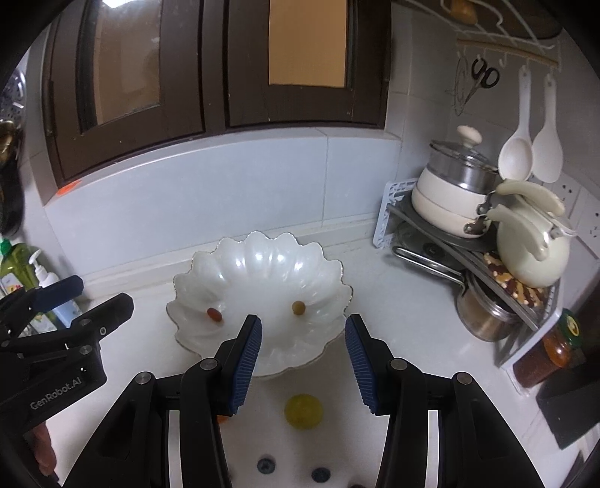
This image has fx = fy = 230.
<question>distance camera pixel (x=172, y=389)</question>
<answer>2.4 in</answer>
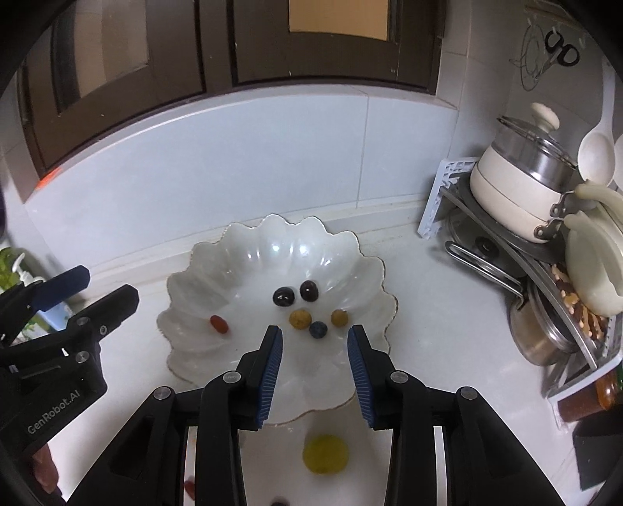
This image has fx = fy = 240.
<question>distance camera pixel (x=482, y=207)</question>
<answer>11.1 in</answer>
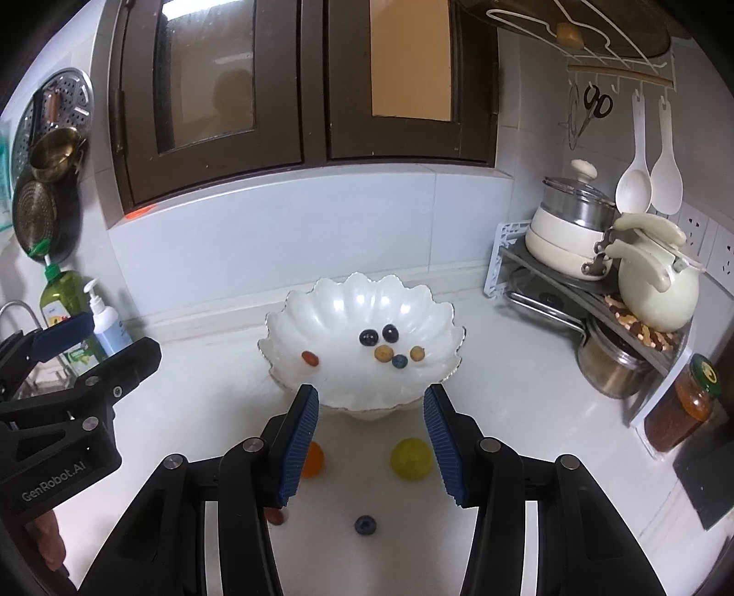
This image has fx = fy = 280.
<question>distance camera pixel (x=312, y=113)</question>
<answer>15.1 in</answer>
